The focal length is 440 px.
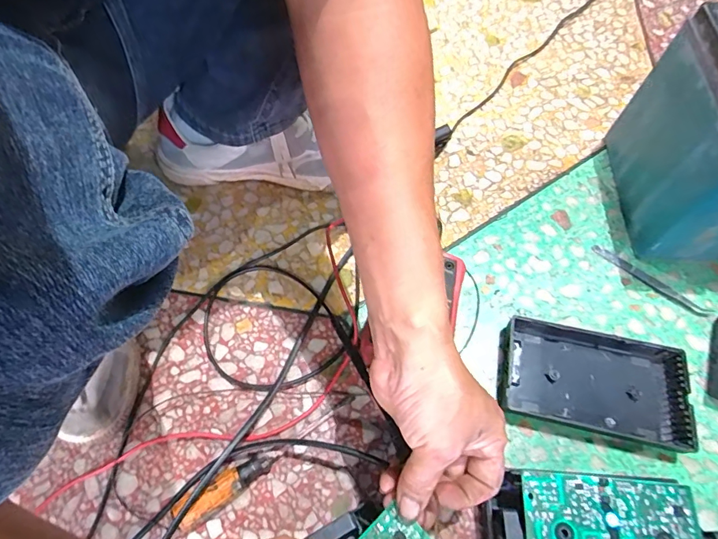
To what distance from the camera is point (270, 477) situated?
37.0 centimetres

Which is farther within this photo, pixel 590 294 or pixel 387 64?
pixel 590 294

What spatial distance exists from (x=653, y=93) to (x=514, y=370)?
32.7cm

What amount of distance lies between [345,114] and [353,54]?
0.032 metres

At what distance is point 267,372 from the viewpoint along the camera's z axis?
16.19 inches

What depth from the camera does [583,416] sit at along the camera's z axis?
41.1 cm

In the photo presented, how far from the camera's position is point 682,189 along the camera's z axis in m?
0.438

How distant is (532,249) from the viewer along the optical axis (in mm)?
492

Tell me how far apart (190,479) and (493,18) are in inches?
28.84

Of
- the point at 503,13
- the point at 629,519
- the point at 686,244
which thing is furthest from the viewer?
the point at 503,13

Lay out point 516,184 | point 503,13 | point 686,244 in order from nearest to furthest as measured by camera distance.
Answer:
1. point 686,244
2. point 516,184
3. point 503,13

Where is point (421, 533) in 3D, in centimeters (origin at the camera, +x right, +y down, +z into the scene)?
(4.1, 17.7, 30.1)

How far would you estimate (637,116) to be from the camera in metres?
0.507

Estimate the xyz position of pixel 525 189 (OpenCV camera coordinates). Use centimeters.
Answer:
(19.1, -9.3, 52.9)

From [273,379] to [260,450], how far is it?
6.4 centimetres

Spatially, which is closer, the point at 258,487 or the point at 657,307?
the point at 258,487

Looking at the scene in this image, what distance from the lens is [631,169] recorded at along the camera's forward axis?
1.680 feet

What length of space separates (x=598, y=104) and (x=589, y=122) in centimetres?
3.6

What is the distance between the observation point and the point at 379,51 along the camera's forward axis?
0.811ft

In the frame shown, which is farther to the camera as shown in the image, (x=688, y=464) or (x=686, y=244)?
(x=686, y=244)

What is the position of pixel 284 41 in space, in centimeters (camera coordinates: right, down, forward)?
(-6.4, -19.1, 36.5)

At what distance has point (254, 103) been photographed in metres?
0.400

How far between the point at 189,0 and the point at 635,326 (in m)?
0.486
